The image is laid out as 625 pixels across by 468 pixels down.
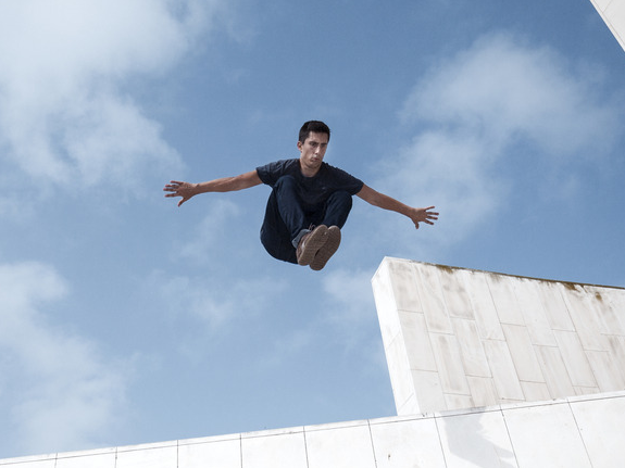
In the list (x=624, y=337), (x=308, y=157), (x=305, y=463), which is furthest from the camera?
(x=624, y=337)

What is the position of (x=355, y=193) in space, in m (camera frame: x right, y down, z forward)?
(0.47, -0.44, 6.76)

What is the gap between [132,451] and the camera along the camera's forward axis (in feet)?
24.5

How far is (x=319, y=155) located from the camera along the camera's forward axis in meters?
6.09

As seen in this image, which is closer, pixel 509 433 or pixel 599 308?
pixel 509 433

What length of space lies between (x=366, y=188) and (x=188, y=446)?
3.79 m

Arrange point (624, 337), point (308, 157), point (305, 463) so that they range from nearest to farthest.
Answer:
1. point (308, 157)
2. point (305, 463)
3. point (624, 337)

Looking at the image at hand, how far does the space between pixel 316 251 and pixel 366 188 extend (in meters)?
1.38

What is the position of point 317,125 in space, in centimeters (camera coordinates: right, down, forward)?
(5, -108, 616)

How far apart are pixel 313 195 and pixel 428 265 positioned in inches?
234

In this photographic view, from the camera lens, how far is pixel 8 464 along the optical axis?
7406mm

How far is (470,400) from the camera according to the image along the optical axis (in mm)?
10114

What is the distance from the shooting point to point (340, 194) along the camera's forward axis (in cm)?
639

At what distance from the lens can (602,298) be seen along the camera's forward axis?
12478mm

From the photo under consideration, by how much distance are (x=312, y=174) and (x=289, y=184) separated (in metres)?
0.27

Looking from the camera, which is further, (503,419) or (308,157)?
(503,419)

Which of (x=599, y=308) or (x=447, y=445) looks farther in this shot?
(x=599, y=308)

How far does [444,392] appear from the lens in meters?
10.0

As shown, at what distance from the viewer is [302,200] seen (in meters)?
6.27

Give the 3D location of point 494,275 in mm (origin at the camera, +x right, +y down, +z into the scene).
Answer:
(3518, 798, 12089)

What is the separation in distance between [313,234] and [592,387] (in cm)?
781

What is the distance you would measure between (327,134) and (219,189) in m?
1.28

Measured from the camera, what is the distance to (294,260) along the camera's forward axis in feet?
22.3
